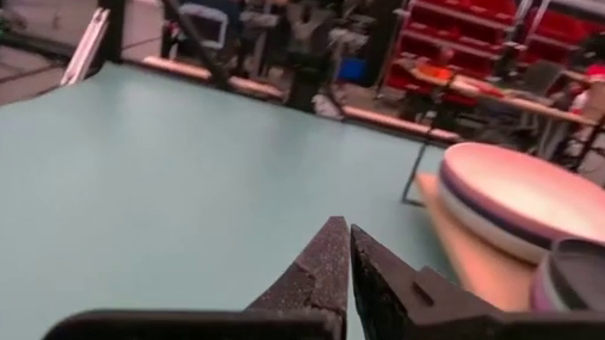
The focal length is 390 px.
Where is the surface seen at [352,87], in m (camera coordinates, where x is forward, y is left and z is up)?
(3.668, -0.474, 0.778)

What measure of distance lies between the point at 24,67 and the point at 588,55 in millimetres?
4622

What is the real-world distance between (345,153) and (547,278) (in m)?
0.380

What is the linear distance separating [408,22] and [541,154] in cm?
162.1

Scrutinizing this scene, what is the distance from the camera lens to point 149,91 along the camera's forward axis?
627mm

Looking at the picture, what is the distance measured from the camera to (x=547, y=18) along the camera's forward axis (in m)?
3.449

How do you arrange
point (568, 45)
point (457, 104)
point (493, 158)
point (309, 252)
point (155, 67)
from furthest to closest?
point (568, 45) > point (457, 104) > point (155, 67) > point (493, 158) > point (309, 252)

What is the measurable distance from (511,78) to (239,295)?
3730 mm

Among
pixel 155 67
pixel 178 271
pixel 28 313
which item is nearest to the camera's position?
pixel 28 313

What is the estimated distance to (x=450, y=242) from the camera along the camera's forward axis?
13.94 inches

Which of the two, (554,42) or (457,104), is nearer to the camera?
(457,104)

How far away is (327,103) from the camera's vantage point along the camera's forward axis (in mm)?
709

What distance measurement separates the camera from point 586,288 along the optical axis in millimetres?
262

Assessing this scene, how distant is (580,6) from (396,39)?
1.669 meters

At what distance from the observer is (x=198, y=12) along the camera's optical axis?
235.5 cm

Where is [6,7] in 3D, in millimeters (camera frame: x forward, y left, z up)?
(693, 534, 293)

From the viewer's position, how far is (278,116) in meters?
0.668

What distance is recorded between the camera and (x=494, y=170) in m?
0.435

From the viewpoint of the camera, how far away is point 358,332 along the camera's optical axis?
292 mm

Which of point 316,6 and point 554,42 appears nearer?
point 316,6

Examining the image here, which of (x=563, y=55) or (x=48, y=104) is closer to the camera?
(x=48, y=104)

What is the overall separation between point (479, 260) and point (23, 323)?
33.6cm

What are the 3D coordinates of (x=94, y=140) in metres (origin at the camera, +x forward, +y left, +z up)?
(0.445, 0.238, 0.034)
